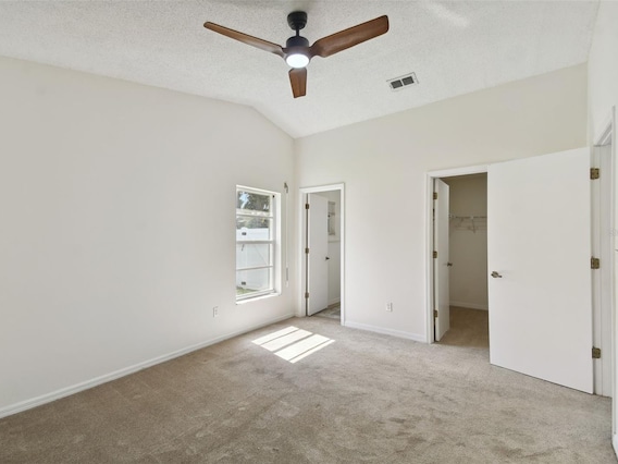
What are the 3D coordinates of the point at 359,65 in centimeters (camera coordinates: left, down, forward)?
(-52, -173, 319)

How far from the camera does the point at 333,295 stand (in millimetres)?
5914

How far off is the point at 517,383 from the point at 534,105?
2.75m

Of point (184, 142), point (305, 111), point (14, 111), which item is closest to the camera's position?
point (14, 111)

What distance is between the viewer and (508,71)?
319cm

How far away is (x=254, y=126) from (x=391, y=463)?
13.2 ft

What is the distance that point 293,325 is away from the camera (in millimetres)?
4584

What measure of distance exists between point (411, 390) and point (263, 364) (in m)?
1.46

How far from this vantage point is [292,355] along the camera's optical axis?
343 cm

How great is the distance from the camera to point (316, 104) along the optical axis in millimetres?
4041

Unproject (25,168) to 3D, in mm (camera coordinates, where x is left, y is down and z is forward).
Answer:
(2246, -503, 2335)

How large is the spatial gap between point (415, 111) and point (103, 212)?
3752mm

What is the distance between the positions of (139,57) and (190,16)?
71 centimetres

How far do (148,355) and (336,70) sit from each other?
11.9ft

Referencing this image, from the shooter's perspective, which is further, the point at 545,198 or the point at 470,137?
the point at 470,137

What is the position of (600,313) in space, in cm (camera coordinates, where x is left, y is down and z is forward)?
(-250, 70, 271)

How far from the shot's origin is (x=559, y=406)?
8.14 feet

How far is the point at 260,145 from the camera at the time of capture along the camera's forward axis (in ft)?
14.6

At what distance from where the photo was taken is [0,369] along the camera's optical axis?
2230 millimetres

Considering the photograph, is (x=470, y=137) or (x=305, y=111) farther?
(x=305, y=111)

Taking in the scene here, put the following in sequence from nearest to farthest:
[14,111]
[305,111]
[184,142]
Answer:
[14,111], [184,142], [305,111]

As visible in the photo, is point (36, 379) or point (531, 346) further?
point (531, 346)

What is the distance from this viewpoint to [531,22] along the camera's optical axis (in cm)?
255
